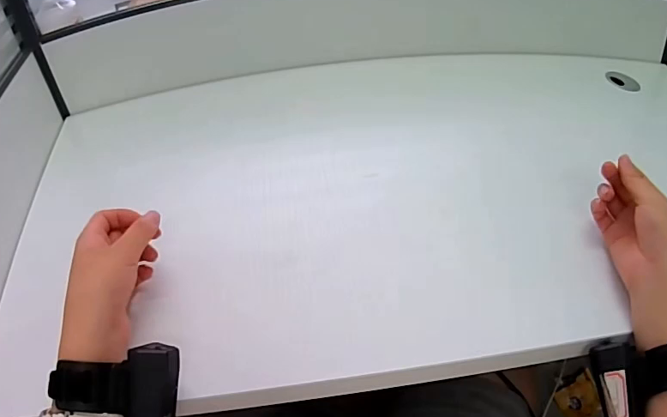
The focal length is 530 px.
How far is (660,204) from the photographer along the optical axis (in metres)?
0.412

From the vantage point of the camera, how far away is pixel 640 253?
1.310ft

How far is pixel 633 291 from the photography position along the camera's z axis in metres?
0.396

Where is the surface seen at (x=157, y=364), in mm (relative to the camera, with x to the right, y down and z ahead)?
(-120, 104, 335)

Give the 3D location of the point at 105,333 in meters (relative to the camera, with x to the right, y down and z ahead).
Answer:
(-0.162, 0.085, 0.343)

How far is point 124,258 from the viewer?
1.241 feet

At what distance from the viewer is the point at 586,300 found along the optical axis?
62.3cm

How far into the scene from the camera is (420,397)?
1.664ft

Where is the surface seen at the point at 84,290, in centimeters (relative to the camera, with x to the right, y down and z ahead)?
(-18.2, 5.4, 35.3)

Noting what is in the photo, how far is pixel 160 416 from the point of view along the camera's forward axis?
33.0cm

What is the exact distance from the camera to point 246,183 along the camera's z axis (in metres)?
0.713

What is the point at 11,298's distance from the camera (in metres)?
0.471
